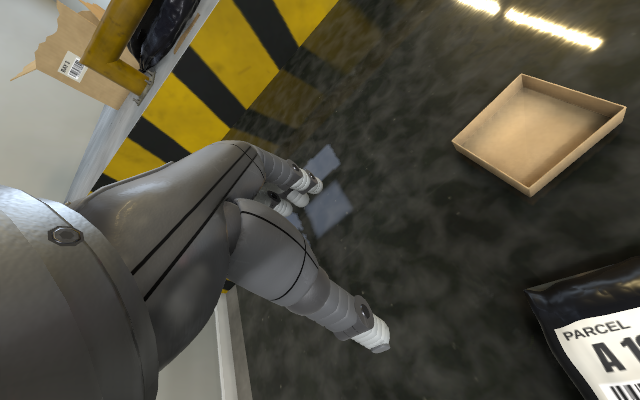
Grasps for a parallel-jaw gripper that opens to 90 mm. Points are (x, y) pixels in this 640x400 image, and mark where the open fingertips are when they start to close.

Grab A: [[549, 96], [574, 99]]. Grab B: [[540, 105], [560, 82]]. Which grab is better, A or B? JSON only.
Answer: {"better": "B", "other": "too_narrow"}

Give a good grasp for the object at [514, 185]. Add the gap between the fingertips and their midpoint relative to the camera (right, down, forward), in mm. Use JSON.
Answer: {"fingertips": [[549, 162], [574, 174]], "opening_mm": 31, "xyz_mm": [315, -41, 346]}

